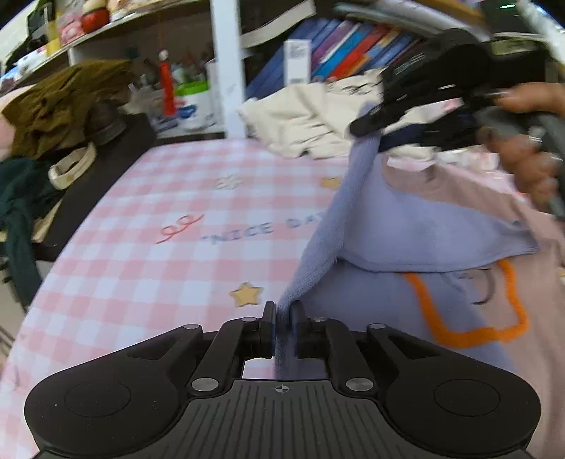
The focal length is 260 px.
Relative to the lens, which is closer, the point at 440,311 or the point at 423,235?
the point at 440,311

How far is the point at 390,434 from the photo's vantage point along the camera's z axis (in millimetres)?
41

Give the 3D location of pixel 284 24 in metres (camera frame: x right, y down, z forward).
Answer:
(0.001, -0.385, 0.345)

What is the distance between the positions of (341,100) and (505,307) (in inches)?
15.62

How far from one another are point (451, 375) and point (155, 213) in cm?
33.3

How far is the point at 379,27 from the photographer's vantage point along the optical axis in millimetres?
358

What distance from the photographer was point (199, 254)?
9.98 inches

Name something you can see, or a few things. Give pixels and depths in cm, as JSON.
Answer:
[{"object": "pink checked tablecloth", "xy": [159, 265], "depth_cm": 24.3}, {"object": "black board", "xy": [106, 170], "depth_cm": 34.9}, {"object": "white shelf post", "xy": [230, 71], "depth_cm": 37.1}]

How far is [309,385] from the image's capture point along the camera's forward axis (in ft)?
0.198

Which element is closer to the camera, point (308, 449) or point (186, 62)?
point (308, 449)

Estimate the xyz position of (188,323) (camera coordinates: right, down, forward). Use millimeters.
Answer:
(-78, 65, 198)

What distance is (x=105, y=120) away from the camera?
1.146ft

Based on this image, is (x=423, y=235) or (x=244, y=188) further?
(x=244, y=188)

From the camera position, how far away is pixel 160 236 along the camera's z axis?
273 millimetres

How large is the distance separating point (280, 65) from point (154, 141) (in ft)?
0.991

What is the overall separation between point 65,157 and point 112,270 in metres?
0.276

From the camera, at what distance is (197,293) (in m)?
0.219

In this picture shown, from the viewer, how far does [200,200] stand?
32.1cm
